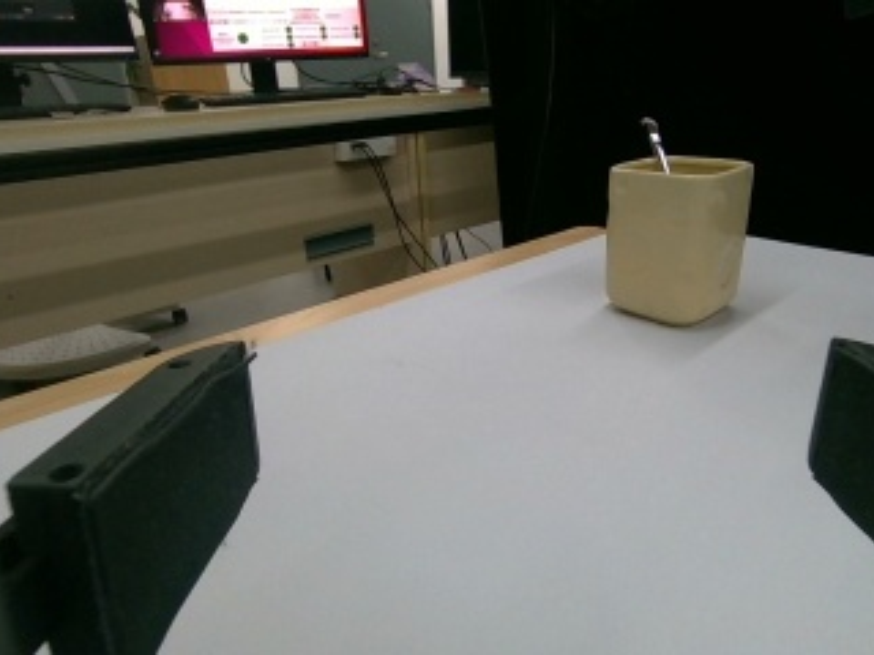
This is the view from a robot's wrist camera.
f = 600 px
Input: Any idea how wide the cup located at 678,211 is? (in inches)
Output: 3.7 in.
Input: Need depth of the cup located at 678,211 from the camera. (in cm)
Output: 39.6 cm.
